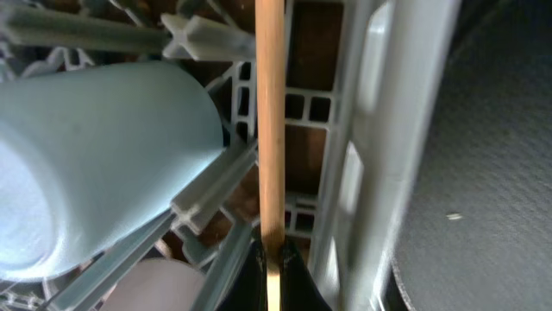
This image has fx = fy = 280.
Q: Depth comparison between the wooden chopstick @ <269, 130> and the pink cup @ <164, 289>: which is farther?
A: The pink cup.
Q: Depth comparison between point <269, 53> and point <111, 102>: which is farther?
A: Point <111, 102>.
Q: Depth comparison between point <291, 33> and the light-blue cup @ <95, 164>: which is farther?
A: Point <291, 33>.
